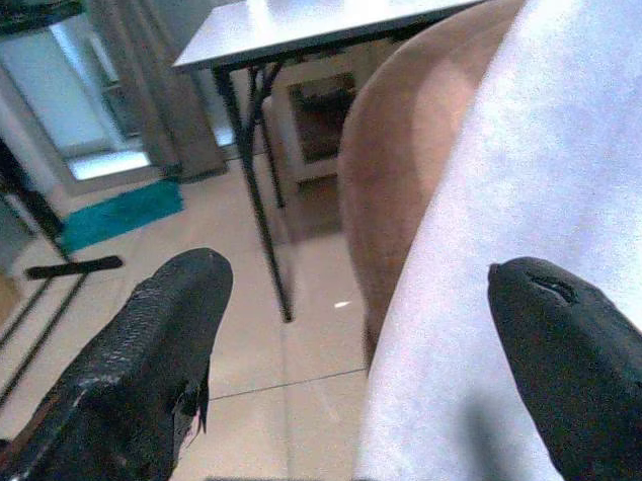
How far is the point at x=435, y=30 beyond the point at x=408, y=393 as seen from the camera?
=> 36.4 centimeters.
How far is the point at x=308, y=382 beyond the pillow near x=523, y=201 as seen from the camera?
=> 72.9 centimeters.
How far is the point at x=111, y=42 beyond the point at x=449, y=437 as seen from the camera?
=> 104.1 centimeters.
How far is the point at x=10, y=339 beyond the point at x=596, y=106 as seen from the camera?
=> 93.2 centimeters.
How far apart are the pillow near x=523, y=201 and the point at x=10, y=339 in real space, point to point?
=> 131.7 centimeters.
